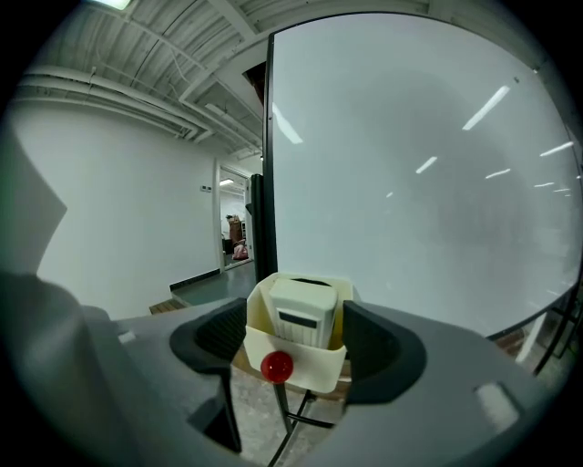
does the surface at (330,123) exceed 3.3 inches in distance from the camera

yes

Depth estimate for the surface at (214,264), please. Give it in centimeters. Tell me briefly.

The surface at (214,264) lies at roughly 220.6 centimeters from the camera.

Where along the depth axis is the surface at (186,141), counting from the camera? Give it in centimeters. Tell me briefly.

The distance between the lens and the surface at (186,141) is 161.6 centimeters.

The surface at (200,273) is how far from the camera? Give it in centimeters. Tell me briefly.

Measured from the camera, the surface at (200,273) is 193.1 centimeters away.

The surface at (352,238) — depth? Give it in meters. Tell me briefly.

The distance between the lens and the surface at (352,238) is 0.172 meters.

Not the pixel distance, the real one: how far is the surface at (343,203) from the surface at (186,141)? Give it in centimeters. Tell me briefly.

The distance of the surface at (343,203) from the surface at (186,141) is about 267.2 centimeters.

